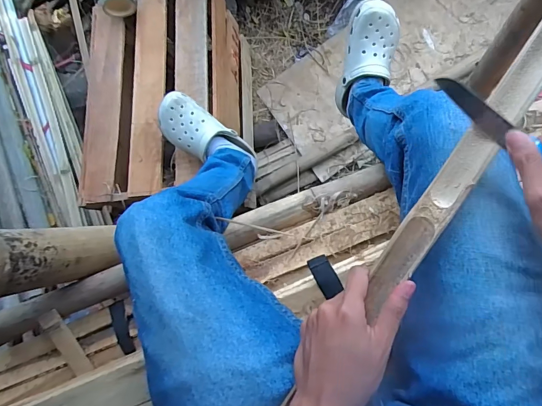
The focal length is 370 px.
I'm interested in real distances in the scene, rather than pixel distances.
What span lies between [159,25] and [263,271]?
2.504 ft

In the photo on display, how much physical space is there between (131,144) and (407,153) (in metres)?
0.75

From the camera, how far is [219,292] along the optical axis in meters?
0.40

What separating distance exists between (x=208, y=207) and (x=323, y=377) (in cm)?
23.9

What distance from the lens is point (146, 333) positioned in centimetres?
40.1

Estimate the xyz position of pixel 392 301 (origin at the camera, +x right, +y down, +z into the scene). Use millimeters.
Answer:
(108, 84, 325)

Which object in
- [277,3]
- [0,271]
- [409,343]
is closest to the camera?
[409,343]

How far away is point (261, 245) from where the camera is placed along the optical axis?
55.8 centimetres

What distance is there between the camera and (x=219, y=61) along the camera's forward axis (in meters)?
0.96

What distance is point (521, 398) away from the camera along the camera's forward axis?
310 mm

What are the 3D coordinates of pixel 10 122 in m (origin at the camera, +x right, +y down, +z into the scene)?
(-0.897, -0.287, 1.324)

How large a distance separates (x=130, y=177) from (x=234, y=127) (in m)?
0.32

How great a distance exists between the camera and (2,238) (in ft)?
1.48

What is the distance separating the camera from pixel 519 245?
0.32m

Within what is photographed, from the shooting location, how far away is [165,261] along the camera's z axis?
0.41 meters

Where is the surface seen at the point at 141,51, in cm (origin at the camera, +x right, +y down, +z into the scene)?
(-34.4, -41.0, 97.7)

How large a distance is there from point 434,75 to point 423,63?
56 millimetres

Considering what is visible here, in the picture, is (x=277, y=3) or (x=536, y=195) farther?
(x=277, y=3)

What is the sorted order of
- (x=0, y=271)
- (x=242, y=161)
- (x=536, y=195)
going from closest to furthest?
(x=536, y=195) → (x=0, y=271) → (x=242, y=161)

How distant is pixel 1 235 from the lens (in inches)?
17.96

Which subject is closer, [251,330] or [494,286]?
[494,286]

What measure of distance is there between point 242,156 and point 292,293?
38.0 cm

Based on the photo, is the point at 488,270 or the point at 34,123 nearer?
the point at 488,270
